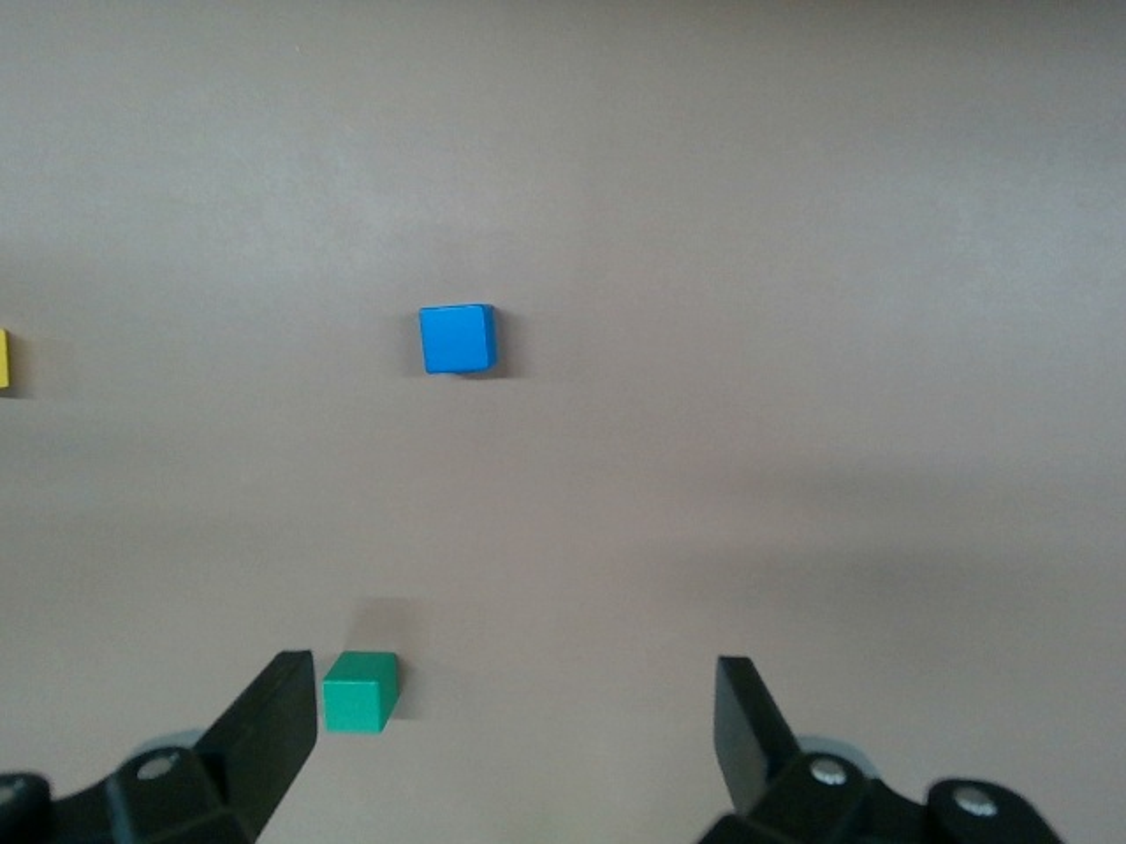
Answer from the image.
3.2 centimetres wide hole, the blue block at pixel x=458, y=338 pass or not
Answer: No.
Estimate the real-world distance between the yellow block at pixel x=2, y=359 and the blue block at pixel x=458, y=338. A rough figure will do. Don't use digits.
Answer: Forty centimetres.
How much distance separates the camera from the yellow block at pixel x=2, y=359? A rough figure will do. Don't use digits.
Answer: Fifty-seven centimetres.
